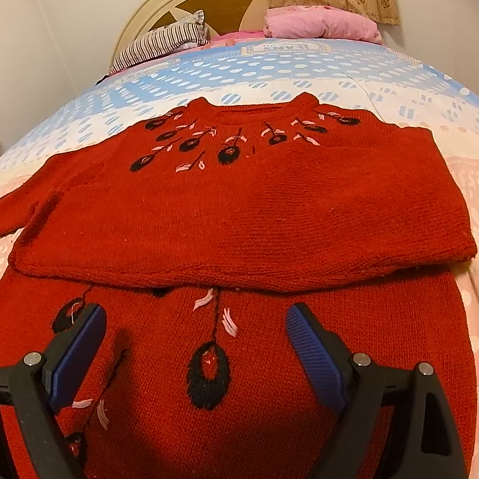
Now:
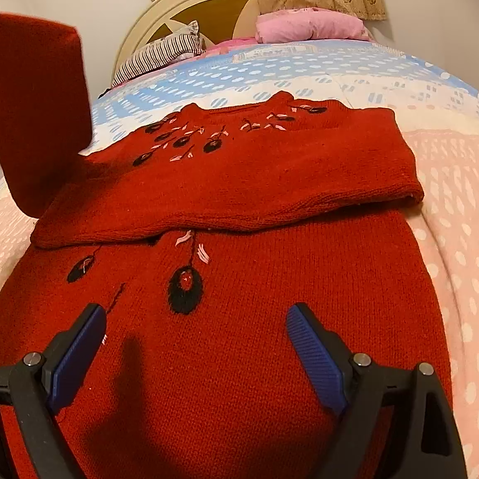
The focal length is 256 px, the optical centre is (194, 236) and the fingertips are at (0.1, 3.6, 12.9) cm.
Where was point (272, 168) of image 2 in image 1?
[314, 203]
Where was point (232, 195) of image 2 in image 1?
[267, 240]
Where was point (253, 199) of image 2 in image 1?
[293, 249]
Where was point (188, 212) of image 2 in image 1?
[210, 265]
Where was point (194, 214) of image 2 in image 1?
[218, 268]
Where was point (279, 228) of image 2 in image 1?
[324, 290]
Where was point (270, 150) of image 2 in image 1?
[306, 174]
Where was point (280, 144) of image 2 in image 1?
[318, 166]
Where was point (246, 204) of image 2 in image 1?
[284, 255]
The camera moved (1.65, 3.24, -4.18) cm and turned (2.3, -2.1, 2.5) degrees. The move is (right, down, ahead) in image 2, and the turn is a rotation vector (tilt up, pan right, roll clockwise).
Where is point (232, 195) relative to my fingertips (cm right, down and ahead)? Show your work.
In image 1: (267, 240)
Lens distortion: small
Corrected for the turn = (267, 240) rotated by (-2.3, 2.1, -2.5) degrees = (278, 247)
Parallax in y = 247 - 195 = 52 px
Pixels from centre = 247 - 236 = 11 px
Depth = (focal length * move down - pixels from centre * move ahead) / parallax = (256 * 3.24 - 11 * (-4.18)) / 52 = (829.44 - (-45.98)) / 52 = 875.42 / 52 = 16.8 cm
Right of the camera = (x - centre x) * depth / focal length = (232 - 194) * 16.8 / 256 = 2.5 cm
Down from the camera = (y - centre y) * depth / focal length = (195 - 236) * 16.8 / 256 = -2.7 cm
From the fingertips = (right, down, depth) - fingertips = (2.5, -2.7, 16.8) - (0.1, 3.6, 12.9) = (2.4, -6.3, 3.9) cm
Between the fingers? no
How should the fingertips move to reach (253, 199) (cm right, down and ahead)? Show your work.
In image 1: (293, 249)
Lens distortion: small
Corrected for the turn = (293, 249) rotated by (-2.3, 2.1, -2.5) degrees = (305, 255)
Parallax in y = 255 - 199 = 56 px
Pixels from centre = 255 - 236 = 19 px
Depth = (focal length * move down - pixels from centre * move ahead) / parallax = (256 * 3.24 - 19 * (-4.18)) / 56 = (829.44 - (-79.42)) / 56 = 908.86 / 56 = 16.2 cm
Right of the camera = (x - centre x) * depth / focal length = (253 - 194) * 16.2 / 256 = 3.7 cm
Down from the camera = (y - centre y) * depth / focal length = (199 - 236) * 16.2 / 256 = -2.3 cm
From the fingertips = (right, down, depth) - fingertips = (3.7, -2.3, 16.2) - (0.1, 3.6, 12.9) = (3.6, -5.9, 3.3) cm
Between the fingers? no
